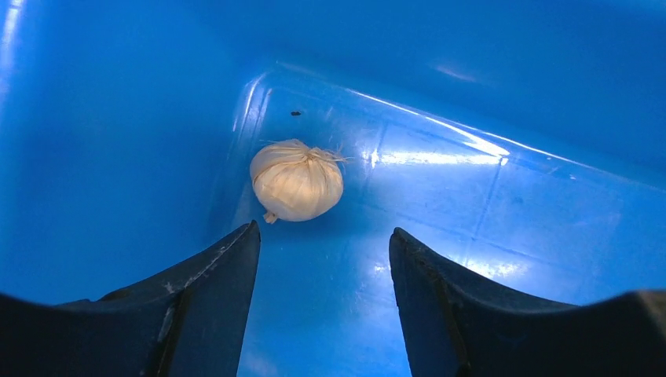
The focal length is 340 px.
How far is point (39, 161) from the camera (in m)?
0.101
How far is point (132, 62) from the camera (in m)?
0.120
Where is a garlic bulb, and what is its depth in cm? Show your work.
Pixel: (294, 170)
Edge pixels: (252, 183), (341, 176)
Apparent span = sqrt((341 - 252)**2 + (183 - 176)**2) = 89 px
Actual span ~ 4.6 cm
Distance from the camera = focal length * actual span / apparent span = 340 * 4.6 / 89 = 17.6 cm
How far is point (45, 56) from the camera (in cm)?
9.3
